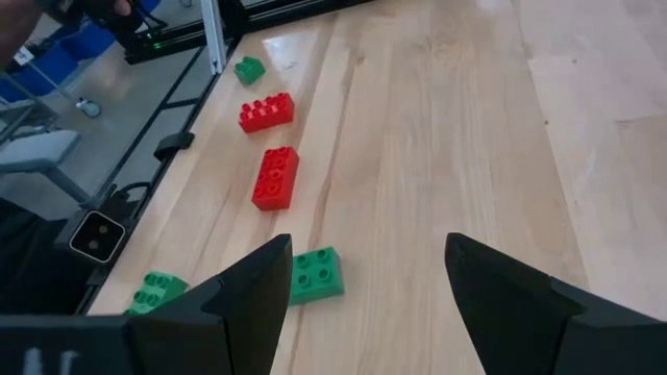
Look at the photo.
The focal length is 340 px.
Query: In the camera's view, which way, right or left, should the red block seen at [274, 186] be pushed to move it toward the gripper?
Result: Right.
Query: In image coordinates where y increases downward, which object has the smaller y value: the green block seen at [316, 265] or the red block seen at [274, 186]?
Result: The red block.
